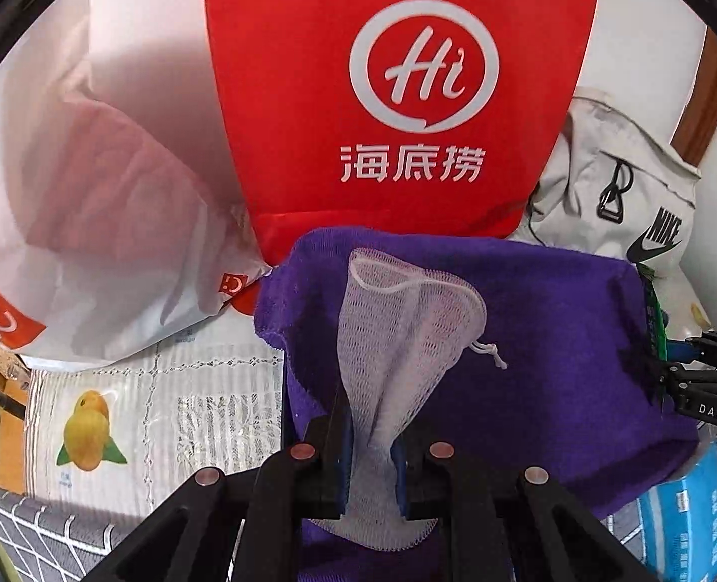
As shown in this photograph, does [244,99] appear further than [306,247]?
No

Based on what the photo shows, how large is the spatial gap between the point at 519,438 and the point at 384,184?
18.8cm

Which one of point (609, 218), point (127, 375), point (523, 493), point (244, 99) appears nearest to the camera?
point (523, 493)

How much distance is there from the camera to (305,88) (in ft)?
0.45

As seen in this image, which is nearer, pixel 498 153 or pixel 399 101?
pixel 399 101

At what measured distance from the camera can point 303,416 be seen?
13.9 cm

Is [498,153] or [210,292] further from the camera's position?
[210,292]

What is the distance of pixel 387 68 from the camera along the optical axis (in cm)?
13.1

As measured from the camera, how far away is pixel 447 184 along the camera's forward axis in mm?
199

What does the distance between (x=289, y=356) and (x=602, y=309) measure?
28.1cm

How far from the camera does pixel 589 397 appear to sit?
0.580 ft

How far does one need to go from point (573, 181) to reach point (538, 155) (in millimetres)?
78

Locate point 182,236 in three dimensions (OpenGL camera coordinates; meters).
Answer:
(-0.110, 0.036, -0.169)

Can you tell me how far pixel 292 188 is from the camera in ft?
0.62

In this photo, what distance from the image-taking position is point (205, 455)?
154 mm

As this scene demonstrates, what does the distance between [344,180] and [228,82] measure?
0.318 feet

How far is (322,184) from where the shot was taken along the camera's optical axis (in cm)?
19.0

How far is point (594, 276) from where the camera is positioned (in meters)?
0.23

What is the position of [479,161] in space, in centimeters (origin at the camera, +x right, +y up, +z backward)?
(8.1, 8.9, -18.4)

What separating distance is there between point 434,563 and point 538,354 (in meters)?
0.17

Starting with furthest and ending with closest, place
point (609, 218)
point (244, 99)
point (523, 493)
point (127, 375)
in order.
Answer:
point (609, 218) > point (127, 375) > point (244, 99) > point (523, 493)

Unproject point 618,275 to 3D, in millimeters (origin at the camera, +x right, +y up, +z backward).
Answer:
(261, 22, -228)

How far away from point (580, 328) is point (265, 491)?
0.27 m
